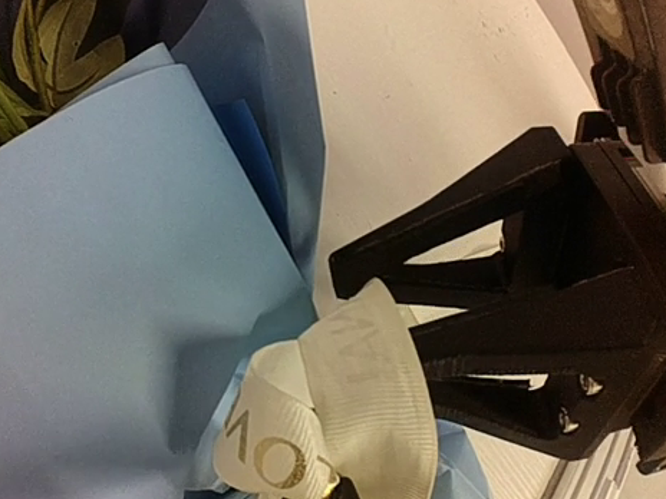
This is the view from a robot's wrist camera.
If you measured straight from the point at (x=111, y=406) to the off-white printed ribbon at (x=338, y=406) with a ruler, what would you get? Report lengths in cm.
Around 4.8 cm.

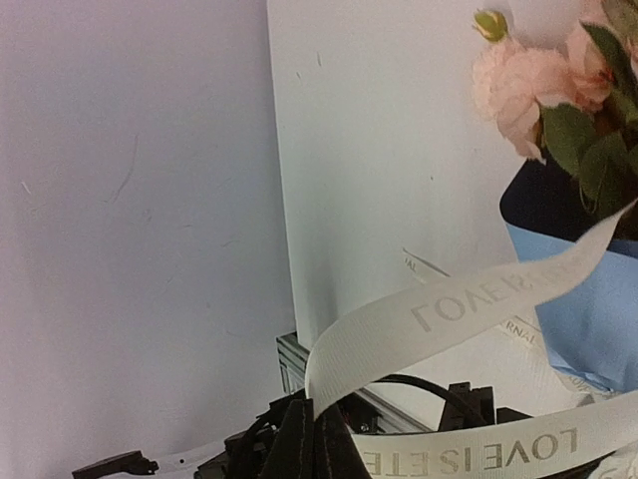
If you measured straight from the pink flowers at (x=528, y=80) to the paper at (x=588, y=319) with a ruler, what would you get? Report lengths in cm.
Around 14.4 cm.

